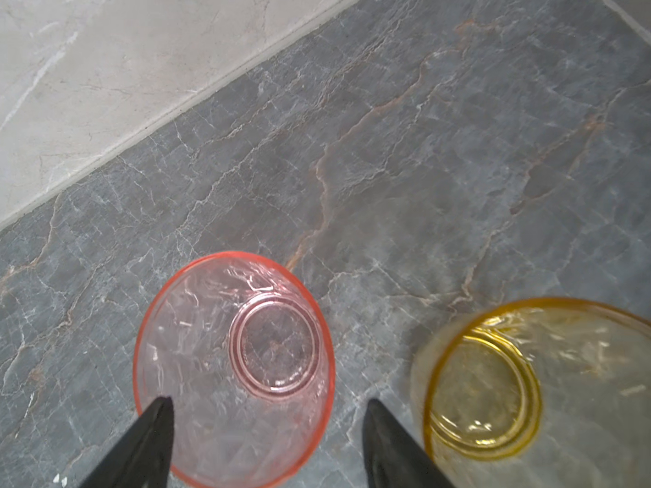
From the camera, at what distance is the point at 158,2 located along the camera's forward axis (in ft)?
0.63

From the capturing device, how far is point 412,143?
0.23 meters

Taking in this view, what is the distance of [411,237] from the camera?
21.3 centimetres

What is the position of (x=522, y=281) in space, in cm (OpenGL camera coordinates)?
(11.0, -2.0, -20.4)

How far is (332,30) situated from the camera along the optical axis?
0.25 metres

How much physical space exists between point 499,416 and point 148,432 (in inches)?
7.27

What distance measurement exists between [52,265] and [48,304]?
1.25 inches

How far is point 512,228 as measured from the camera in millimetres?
211

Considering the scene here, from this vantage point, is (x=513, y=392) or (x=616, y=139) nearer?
(x=513, y=392)

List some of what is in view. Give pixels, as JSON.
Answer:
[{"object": "pink glass", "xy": [237, 342]}]

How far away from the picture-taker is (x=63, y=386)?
0.677 ft

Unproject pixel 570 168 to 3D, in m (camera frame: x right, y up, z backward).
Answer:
(0.142, 0.043, -0.216)

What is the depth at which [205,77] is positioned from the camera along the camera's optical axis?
250mm

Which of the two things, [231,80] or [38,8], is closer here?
[38,8]

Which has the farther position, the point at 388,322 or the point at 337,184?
the point at 337,184

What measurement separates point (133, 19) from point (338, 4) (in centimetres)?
16.1

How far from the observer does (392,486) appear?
0.255 ft

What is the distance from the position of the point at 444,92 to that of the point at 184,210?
207mm
